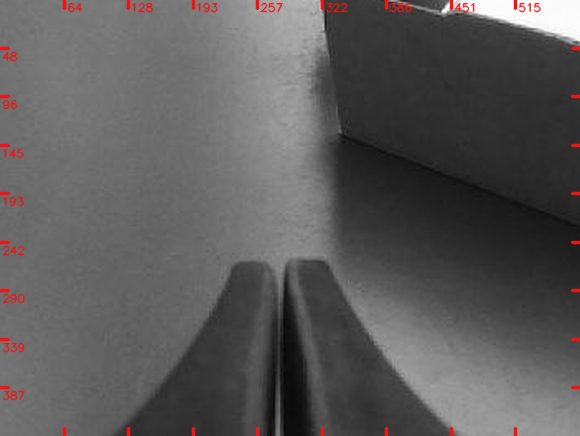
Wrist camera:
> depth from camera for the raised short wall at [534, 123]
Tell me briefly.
13.0 inches or so.
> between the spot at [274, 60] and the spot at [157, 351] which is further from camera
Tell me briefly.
The spot at [274, 60] is deeper.
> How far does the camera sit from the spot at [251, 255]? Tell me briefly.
About 13.8 inches from the camera.
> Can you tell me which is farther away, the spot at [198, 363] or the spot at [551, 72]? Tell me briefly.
The more distant is the spot at [551, 72].
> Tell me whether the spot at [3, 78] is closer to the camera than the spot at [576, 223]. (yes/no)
no
